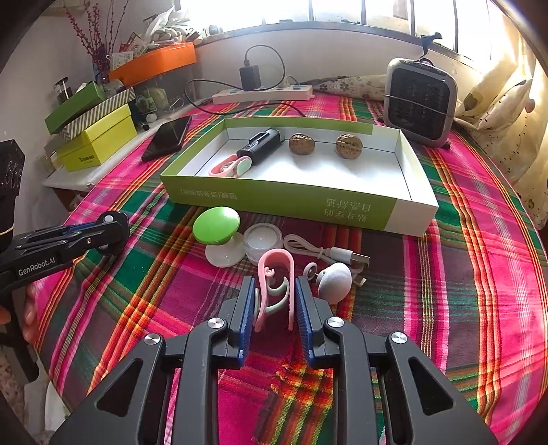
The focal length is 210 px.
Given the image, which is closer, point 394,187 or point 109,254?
point 109,254

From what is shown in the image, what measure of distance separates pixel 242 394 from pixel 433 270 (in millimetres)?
156

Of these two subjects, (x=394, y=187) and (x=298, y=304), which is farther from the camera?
(x=394, y=187)

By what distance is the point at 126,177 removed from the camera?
27.0 cm

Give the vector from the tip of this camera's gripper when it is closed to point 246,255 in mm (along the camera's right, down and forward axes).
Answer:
(-20, -18, 25)

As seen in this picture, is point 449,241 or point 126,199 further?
point 126,199

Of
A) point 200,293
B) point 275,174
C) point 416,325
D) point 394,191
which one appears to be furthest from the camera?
point 275,174

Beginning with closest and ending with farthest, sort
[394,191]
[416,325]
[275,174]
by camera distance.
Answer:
[416,325]
[394,191]
[275,174]

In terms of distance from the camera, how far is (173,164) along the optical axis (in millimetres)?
190

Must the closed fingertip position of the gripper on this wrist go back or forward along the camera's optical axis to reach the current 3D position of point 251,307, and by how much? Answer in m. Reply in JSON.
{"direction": "back", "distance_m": 0.033}

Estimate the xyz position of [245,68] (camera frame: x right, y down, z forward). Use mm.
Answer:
(-67, -393, 401)

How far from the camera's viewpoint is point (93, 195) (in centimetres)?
25.6

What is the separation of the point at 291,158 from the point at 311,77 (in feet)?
1.372

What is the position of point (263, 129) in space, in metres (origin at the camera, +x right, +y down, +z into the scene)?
(-0.012, -0.135, 0.261)

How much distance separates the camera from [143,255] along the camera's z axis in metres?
0.163

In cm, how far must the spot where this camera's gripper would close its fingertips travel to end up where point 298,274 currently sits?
1.9

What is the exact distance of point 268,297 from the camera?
11.6 cm

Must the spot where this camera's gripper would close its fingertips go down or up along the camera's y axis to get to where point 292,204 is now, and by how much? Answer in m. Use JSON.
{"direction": "up", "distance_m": 0.055}

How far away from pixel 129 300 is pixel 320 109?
1.400 feet

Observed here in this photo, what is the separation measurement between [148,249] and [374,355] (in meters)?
0.185

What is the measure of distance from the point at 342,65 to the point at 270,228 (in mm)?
542

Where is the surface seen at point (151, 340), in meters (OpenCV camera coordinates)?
(-0.047, 0.043, 0.063)

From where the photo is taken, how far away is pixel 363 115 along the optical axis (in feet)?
1.100

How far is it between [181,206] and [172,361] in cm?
16.5

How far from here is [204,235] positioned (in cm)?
13.1

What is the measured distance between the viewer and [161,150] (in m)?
0.289

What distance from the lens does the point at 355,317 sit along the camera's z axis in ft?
0.374
